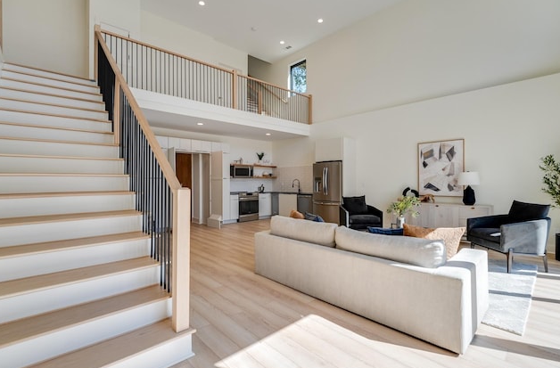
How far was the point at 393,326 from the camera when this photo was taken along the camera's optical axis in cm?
218

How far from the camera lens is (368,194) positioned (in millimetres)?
6652

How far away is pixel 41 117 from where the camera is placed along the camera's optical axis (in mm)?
3100

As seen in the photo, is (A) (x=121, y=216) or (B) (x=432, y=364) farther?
(A) (x=121, y=216)

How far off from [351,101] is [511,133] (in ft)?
11.6

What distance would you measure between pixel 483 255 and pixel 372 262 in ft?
3.44

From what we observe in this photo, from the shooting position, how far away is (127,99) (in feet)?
9.25

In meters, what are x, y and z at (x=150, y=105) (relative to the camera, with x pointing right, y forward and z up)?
(-2.44, 4.95, 1.48)

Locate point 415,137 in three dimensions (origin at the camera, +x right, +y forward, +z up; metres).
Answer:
(2.99, 5.80, 1.02)

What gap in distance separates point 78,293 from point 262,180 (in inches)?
297

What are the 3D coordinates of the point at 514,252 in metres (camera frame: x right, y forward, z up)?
(2.99, 3.37, -0.88)

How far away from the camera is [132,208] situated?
2707mm

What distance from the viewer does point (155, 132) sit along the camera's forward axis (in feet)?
22.7

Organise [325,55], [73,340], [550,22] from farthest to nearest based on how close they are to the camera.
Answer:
[325,55] → [550,22] → [73,340]

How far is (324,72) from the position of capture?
25.6ft

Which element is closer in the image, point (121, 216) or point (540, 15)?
point (121, 216)

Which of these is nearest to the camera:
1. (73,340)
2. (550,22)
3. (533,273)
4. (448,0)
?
(73,340)

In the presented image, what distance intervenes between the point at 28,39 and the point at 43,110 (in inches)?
139

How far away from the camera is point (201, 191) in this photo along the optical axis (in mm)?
7754

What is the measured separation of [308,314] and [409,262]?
1.01m

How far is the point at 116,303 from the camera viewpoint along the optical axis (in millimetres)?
1814

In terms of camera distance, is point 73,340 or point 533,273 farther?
point 533,273

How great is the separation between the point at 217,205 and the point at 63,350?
5768 mm
